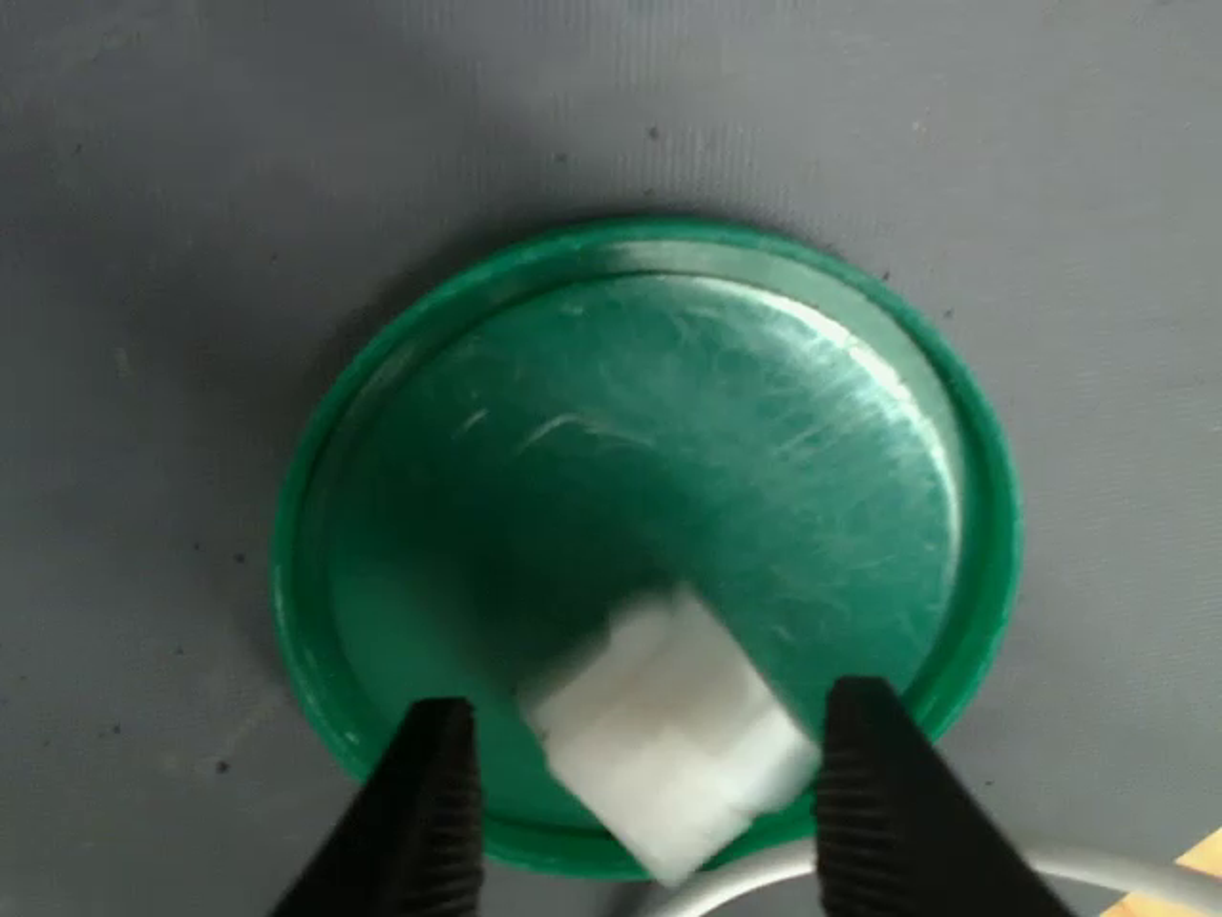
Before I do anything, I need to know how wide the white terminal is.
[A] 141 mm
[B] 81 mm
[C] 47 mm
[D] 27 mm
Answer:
[D] 27 mm
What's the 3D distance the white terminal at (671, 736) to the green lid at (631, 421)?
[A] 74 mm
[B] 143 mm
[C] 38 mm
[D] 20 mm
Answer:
[C] 38 mm
